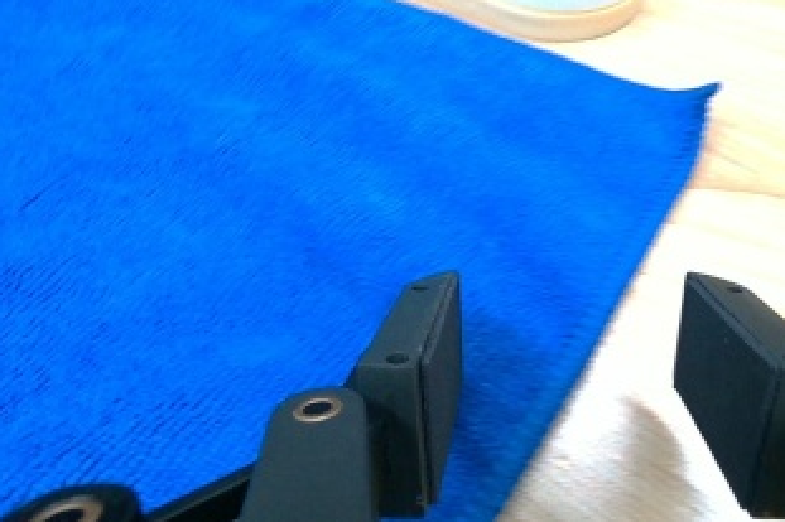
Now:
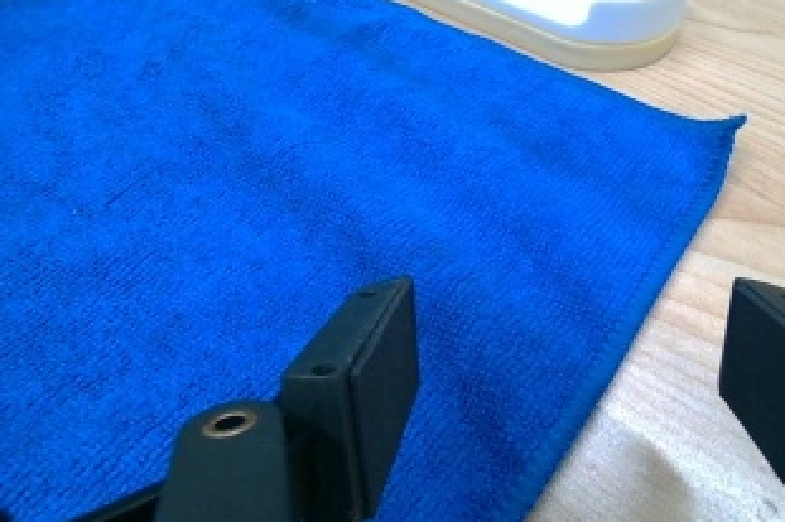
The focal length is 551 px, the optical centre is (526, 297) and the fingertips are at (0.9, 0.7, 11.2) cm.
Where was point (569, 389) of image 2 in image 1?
[537, 380]
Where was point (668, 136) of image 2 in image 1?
[639, 107]
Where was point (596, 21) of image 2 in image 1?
out of view
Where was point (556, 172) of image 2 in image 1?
[522, 149]
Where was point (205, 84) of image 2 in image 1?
[139, 81]
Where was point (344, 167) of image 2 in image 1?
[292, 158]
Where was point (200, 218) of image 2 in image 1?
[128, 218]
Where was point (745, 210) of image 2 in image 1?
[719, 178]
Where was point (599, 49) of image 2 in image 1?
[559, 17]
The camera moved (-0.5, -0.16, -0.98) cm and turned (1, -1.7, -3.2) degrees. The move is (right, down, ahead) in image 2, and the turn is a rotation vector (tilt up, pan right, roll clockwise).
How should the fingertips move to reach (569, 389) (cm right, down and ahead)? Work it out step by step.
In image 1: (537, 380)
Lens distortion: small
Corrected for the turn = (537, 380) rotated by (-1, 1.7, 3.2) degrees = (548, 391)
Disparity in x = 548 - 569 = -21 px
Pixels from centre = 548 - 526 = 22 px
Depth = (focal length × move right - pixels from centre × move ahead) / disparity = (551 × (-0.5) - 22 × (-0.98)) / (-21) = (-275.5 - (-21.56)) / (-21) = -253.94 / (-21) = 12.1 cm
Right of the camera = (x - centre x) × depth / focal length = (569 - 526) × 12.1 / 551 = 0.9 cm
Down from the camera = (y - centre y) × depth / focal length = (389 - 297) × 12.1 / 551 = 2.0 cm
Offset = (right, down, depth) - fingertips = (0.9, 2.0, 12.1) - (0.9, 0.7, 11.2) = (0.0, 1.3, 0.9) cm
Between the fingers? maybe
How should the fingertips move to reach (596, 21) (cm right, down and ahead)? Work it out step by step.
In image 1: out of view, so can't triangulate
Depth by eye ≈ 19.3 cm
Right of the camera = (x - centre x) × depth / focal length = (596 - 526) × 19.3 / 551 = 2.5 cm
Down from the camera = (y - centre y) × depth / focal length = (21 - 297) × 19.3 / 551 = -9.7 cm
Offset = (right, down, depth) - fingertips = (2.5, -9.7, 19.3) - (0.9, 0.7, 11.2) = (1.6, -10.4, 8.1) cm
Between the fingers? no
